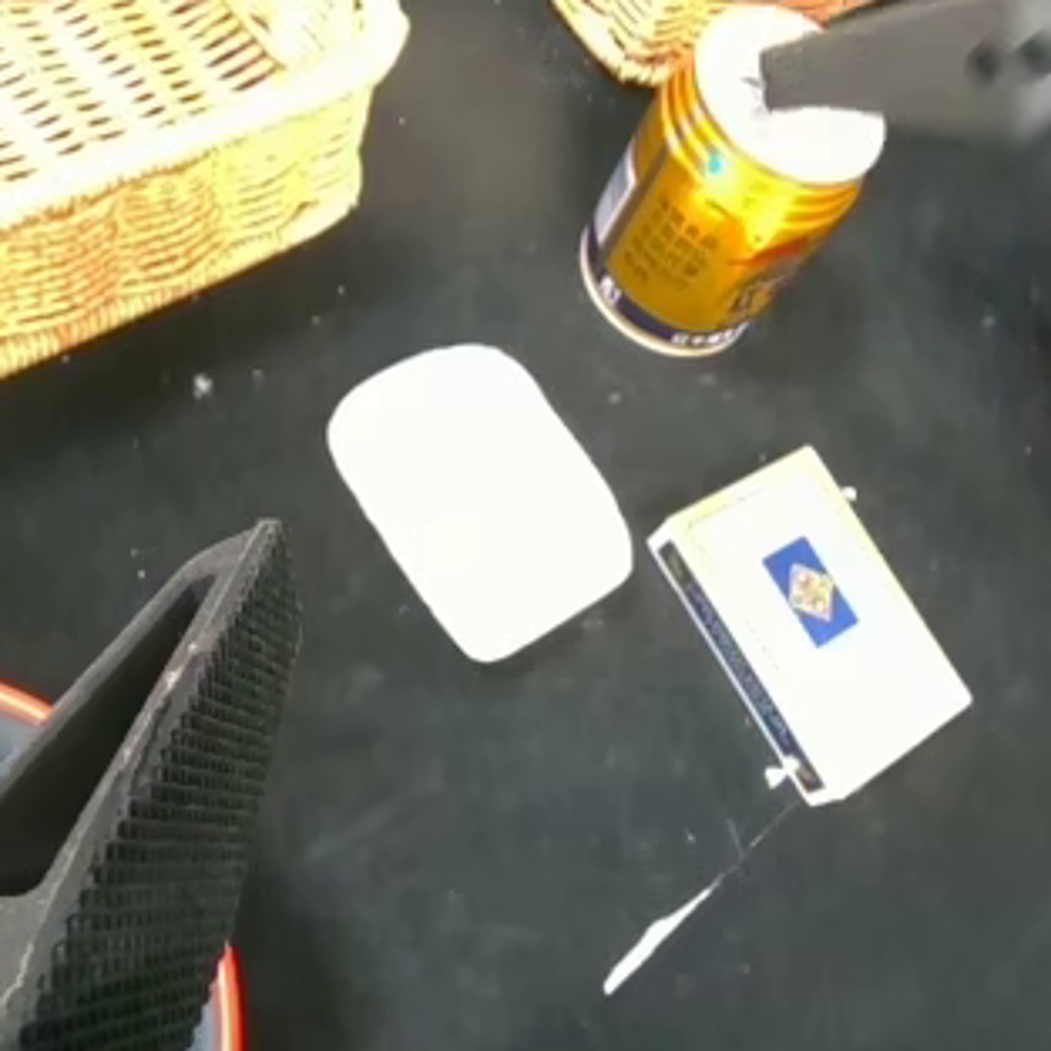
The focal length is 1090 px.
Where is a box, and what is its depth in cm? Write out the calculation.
Pixel: (810, 626)
Edge pixels: (720, 494), (888, 765)
Size in pixels = √((888 − 720)² + (765 − 494)²) = 319 px
Actual size ≈ 9.4 cm
Distance from the camera = focal length × actual size ÷ size in pixels = 1090 × 9.4 ÷ 319 = 32.1 cm
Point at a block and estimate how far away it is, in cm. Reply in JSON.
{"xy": [481, 498], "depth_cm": 30.1}
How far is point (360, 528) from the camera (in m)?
0.30
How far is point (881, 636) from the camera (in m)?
0.33
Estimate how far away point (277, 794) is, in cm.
27.0
